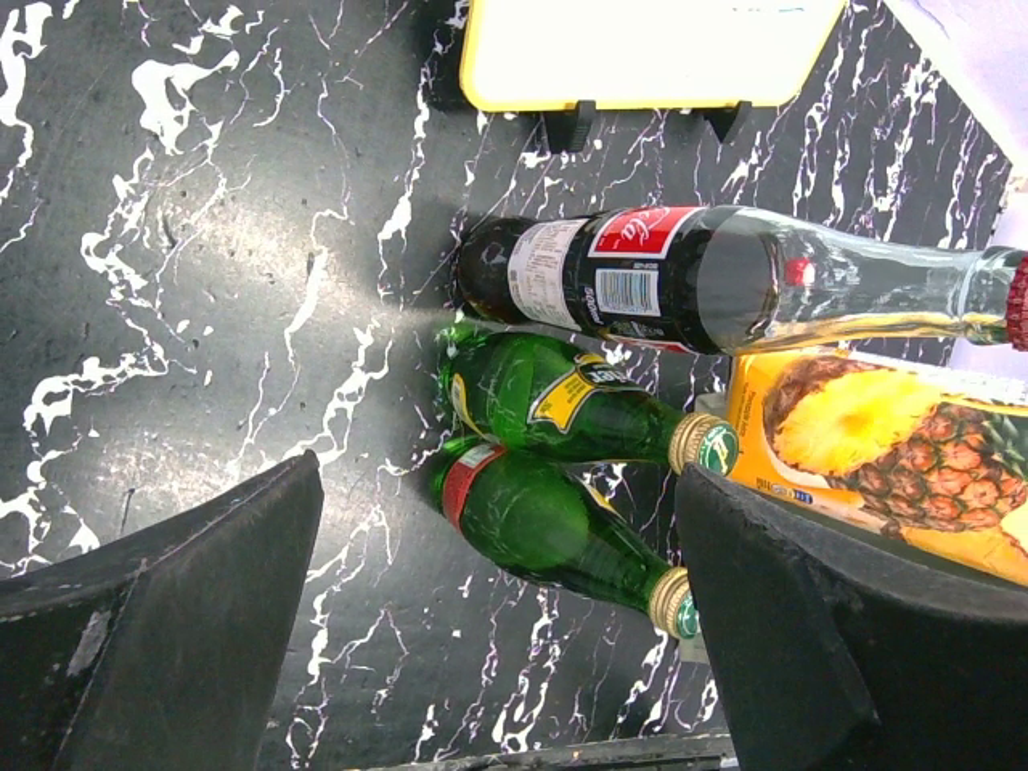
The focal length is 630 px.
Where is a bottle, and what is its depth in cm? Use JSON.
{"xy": [704, 280], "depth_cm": 23.0}
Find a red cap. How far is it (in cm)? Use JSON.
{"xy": [1019, 288], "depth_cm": 16.0}
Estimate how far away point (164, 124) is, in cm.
28.7
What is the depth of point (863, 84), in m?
0.565
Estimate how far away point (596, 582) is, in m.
0.293
